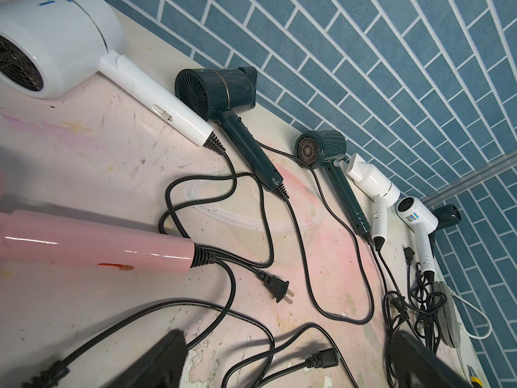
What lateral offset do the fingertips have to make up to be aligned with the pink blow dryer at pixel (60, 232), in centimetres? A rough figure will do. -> Left by 16 centimetres
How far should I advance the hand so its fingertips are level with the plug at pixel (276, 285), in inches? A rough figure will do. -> 6 inches
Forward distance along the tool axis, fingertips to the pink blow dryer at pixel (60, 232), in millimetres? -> 70 millimetres
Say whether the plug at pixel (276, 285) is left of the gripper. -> Yep
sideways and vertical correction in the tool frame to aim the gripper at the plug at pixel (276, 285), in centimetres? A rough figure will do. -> Left by 2 centimetres; down by 12 centimetres
